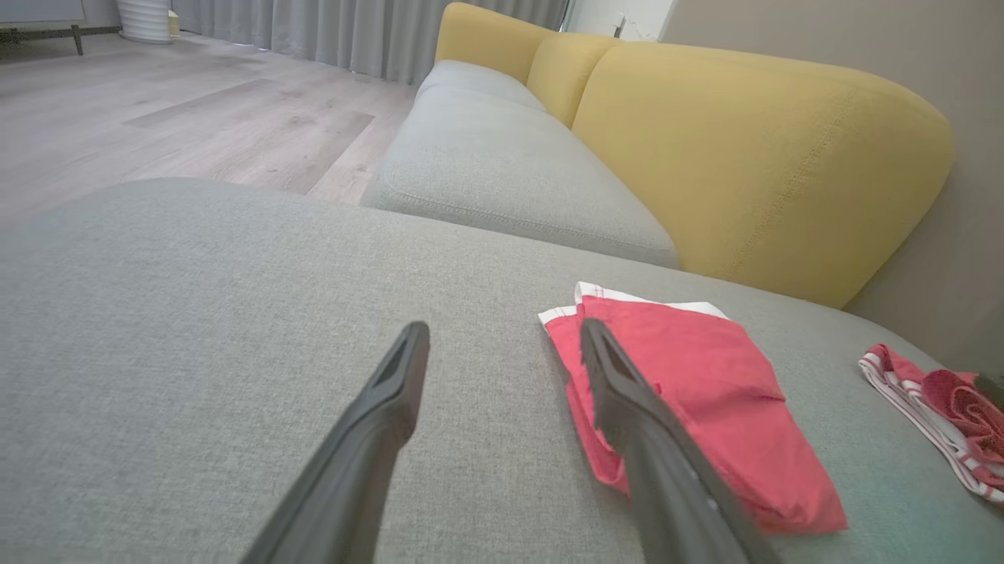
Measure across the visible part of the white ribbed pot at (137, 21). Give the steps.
Physical span ≈ 26.4 cm
Opposite edges: (121, 21), (167, 21)
Span in pixels = 167 − 121 = 46 px
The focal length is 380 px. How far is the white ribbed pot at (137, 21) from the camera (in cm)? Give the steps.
Distance from the camera = focal length × physical span ÷ span in pixels = 380 × 26.4 ÷ 46 = 218.1 cm
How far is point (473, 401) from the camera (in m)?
0.225
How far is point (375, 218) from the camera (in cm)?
40.7
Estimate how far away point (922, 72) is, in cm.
64.7
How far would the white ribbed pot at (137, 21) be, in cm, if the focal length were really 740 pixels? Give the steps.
Distance from the camera = focal length × physical span ÷ span in pixels = 740 × 26.4 ÷ 46 = 424.7 cm
